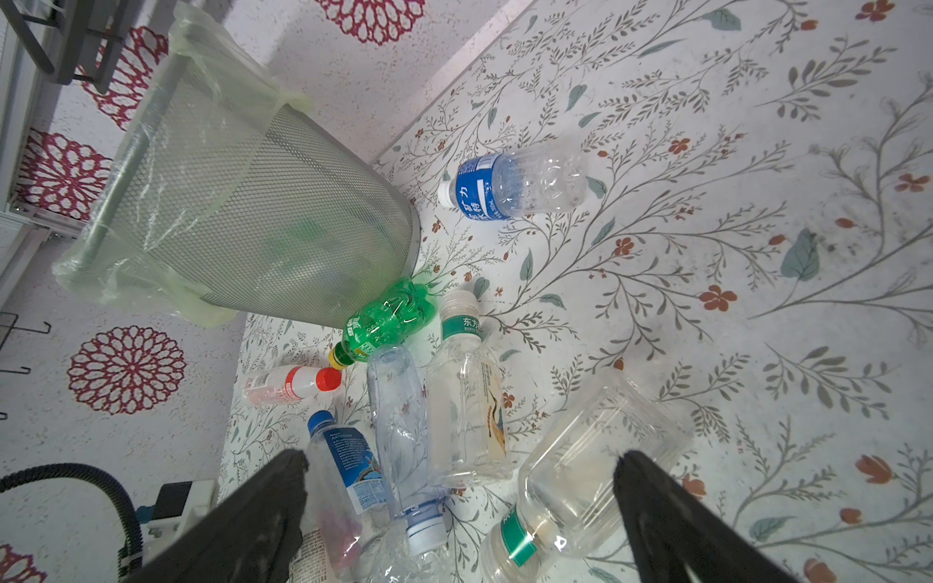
(1) In this photo, which way should my eyes move to go from the bottle at (526, 180) to the red cap at (328, 379), right or left?
Solution: Left.
(2) If this photo were mirrored top-to-bottom, would the bottle at (526, 180) appear on the right or left of the red cap at (328, 379)?
Solution: Right.
